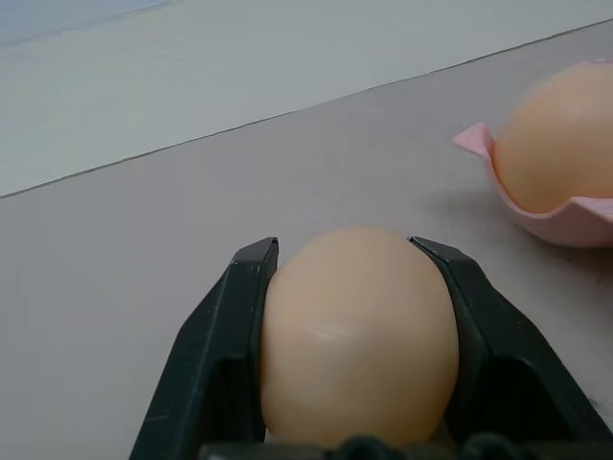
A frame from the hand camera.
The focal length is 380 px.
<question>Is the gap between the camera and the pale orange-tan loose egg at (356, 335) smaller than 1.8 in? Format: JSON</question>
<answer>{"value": false}</answer>
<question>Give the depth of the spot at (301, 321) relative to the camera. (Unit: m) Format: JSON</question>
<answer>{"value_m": 0.065}</answer>
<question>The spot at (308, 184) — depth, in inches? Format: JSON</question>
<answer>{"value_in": 5.6}</answer>
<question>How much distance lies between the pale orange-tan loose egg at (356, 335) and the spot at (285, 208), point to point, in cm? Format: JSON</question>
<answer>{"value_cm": 7.8}</answer>
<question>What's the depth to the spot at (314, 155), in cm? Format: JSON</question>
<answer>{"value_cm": 15.6}</answer>
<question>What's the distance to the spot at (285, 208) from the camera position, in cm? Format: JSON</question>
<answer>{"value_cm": 13.4}</answer>
